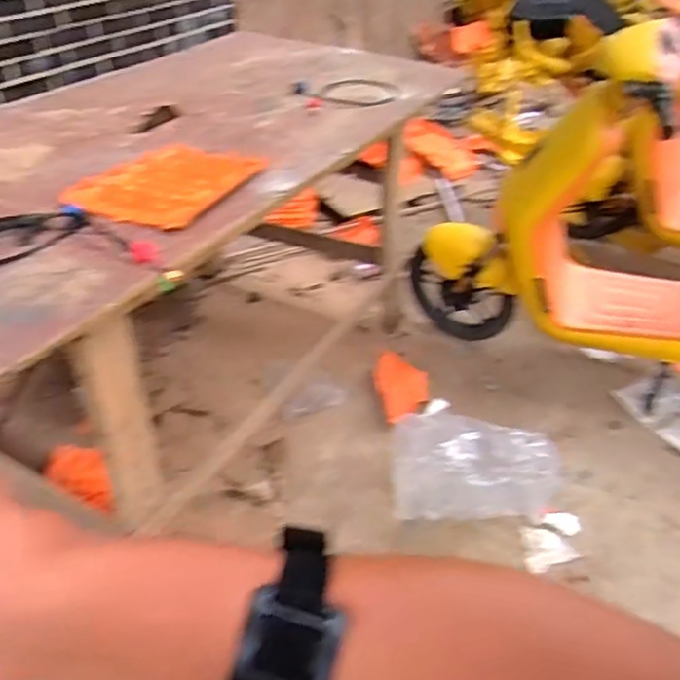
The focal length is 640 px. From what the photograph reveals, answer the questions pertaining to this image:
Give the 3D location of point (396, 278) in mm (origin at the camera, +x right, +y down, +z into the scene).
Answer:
(181, -199, 2065)

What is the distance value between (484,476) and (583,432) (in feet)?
1.563

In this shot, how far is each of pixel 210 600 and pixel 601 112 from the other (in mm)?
1450

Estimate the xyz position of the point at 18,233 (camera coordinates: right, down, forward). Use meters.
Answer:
(-0.536, -0.178, 1.070)

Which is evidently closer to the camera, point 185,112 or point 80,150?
point 80,150

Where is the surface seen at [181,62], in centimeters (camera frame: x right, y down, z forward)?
(-46.0, -80.6, 186.2)

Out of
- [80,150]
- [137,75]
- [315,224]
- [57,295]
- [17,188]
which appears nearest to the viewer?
[57,295]

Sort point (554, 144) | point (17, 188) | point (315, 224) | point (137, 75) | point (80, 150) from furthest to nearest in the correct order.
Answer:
point (315, 224), point (137, 75), point (554, 144), point (80, 150), point (17, 188)

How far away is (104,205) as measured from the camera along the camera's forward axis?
1149 millimetres

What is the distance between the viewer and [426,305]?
214.5 cm

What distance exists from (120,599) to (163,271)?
81.4 centimetres

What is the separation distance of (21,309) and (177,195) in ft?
1.230

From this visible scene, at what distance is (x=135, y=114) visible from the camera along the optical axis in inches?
62.66

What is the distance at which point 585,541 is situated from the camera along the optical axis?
150.0cm

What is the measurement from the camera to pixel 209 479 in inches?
62.39

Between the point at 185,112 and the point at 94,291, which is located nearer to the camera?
the point at 94,291

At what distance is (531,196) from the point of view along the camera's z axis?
1.621m

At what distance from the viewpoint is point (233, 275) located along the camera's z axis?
2450 mm

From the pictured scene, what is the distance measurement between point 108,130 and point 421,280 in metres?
1.041

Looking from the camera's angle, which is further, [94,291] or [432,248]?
[432,248]

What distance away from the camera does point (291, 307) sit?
220.7 centimetres

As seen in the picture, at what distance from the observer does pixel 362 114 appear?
1592 millimetres

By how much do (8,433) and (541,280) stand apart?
1558 mm
